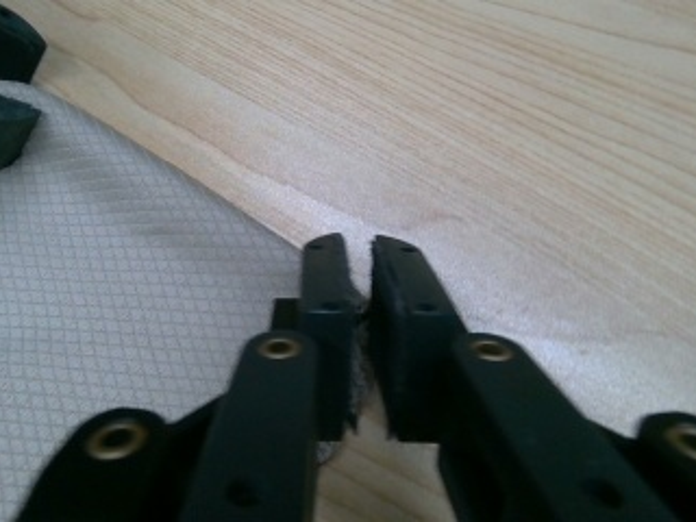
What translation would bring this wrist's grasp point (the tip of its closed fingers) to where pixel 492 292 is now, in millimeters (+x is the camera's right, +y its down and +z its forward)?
(33, 1, 4)

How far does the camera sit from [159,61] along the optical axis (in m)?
0.146

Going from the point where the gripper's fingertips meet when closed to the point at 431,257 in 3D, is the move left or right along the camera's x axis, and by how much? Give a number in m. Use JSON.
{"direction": "right", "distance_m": 0.019}

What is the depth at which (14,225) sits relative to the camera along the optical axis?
0.355ft

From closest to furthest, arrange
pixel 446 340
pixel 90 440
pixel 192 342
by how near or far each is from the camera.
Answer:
pixel 90 440, pixel 446 340, pixel 192 342

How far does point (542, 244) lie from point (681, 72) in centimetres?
7.4

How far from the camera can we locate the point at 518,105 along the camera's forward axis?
13.9cm

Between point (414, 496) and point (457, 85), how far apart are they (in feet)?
0.365

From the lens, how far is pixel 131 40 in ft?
0.493

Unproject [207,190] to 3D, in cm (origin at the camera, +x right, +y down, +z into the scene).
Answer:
(-3.8, -1.9, 12.6)

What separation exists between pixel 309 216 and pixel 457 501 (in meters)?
0.077

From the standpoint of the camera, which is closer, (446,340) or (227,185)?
(446,340)

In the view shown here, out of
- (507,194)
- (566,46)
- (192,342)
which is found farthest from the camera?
(566,46)

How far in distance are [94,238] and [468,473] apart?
9.3 cm

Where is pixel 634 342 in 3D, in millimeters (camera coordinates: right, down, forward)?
(66, 19, 112)

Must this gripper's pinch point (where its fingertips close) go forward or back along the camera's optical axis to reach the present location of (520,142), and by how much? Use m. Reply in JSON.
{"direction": "forward", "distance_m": 0.021}

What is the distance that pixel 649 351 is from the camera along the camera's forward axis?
11.2 centimetres

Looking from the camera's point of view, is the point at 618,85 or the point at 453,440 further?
the point at 618,85

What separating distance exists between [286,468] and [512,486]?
0.080 feet

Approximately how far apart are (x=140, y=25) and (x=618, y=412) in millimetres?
176

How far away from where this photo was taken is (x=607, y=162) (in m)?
0.132

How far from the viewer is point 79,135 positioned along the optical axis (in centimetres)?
12.2

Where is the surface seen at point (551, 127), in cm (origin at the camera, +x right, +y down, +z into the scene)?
(5.7, -3.8, 13.6)

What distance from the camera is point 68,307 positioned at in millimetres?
99

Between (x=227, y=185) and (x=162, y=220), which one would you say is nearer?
(x=162, y=220)

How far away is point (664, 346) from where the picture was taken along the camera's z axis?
0.112 m

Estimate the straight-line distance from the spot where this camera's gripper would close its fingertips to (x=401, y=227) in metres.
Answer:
0.022
